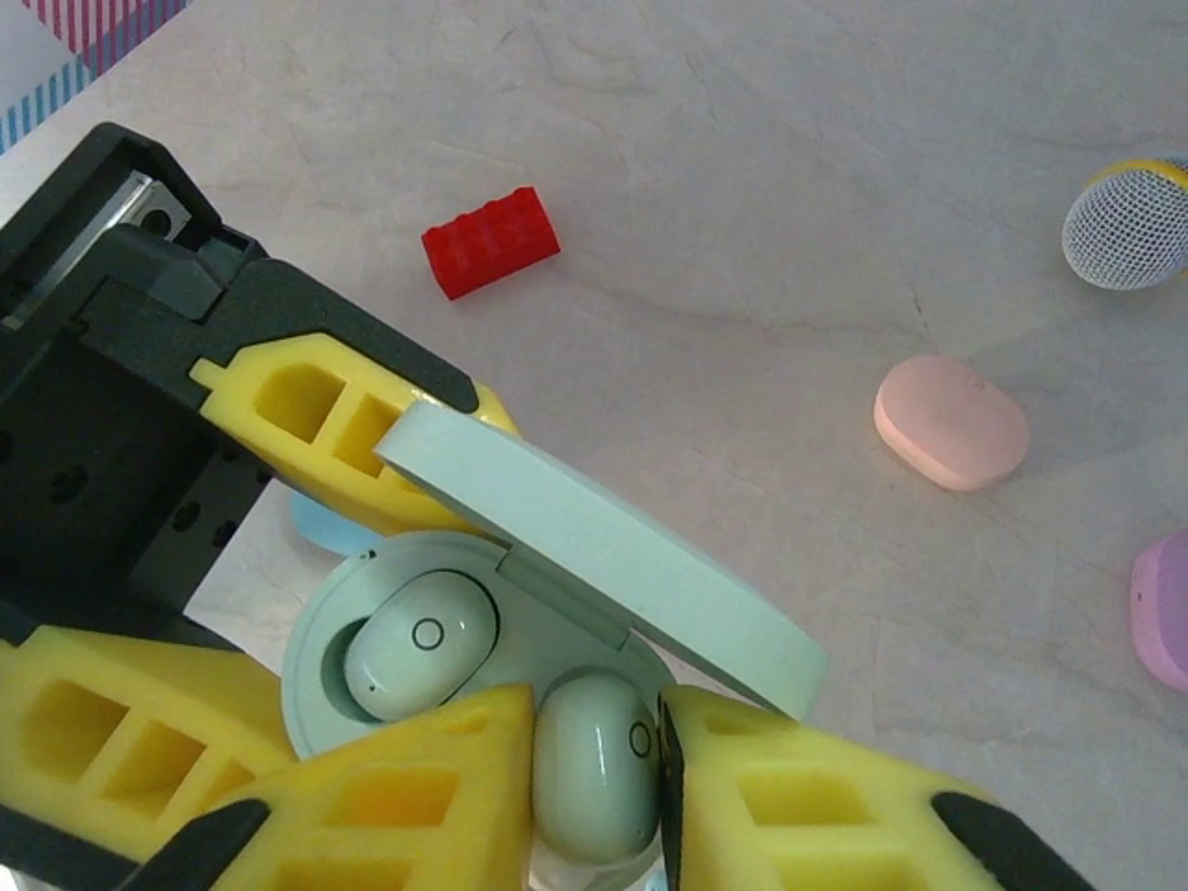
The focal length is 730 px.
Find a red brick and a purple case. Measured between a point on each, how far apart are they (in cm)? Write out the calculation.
Red brick: pixel (490, 240), depth ≈ 36.5 cm
Purple case: pixel (1166, 604), depth ≈ 25.0 cm
Gap across the image ≈ 29.4 cm
Depth gap = 36.5 - 25.0 = 11.5 cm
Total distance = √(gap across the image² + depth gap²) = √(29.4² + 11.5²) = 31.6 cm
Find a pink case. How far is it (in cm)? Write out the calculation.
Pixel: (951, 422)
Edge pixels: (886, 375), (1012, 471)
Span in pixels = √((1012 - 886)² + (471 - 375)²) = 158 px
True span ≈ 5.9 cm
Distance from the camera = focal length · true span / span in pixels = 730 · 5.9 / 158 = 27.3 cm
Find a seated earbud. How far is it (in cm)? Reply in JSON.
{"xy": [418, 641], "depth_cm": 9.4}
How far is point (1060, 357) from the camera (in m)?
0.310
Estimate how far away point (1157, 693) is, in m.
0.262
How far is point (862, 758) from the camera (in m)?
0.070
